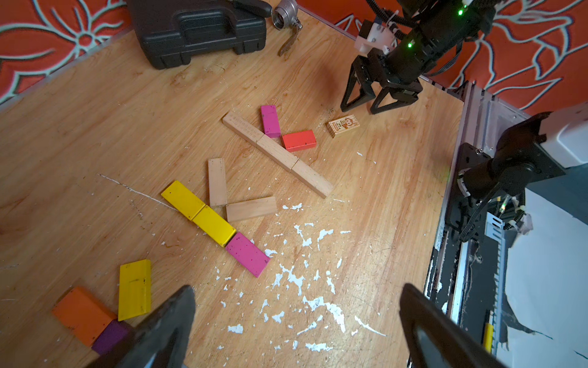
### how far do the fingers have to go forward to get to the purple block at (109, 336)
In millimeters, please. Just the number.
71

### Move the jaws to point at the purple block at (109, 336): how far each way (millimeters)? Just the number. Use signs: + is right and up.
[-215, -170]

